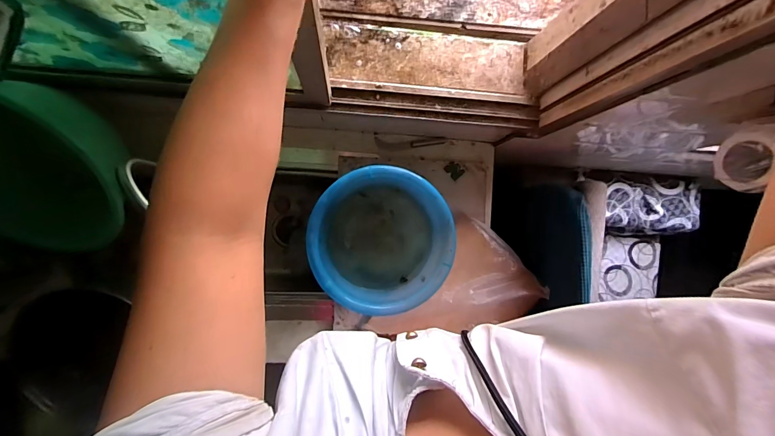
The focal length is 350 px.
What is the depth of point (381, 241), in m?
0.74
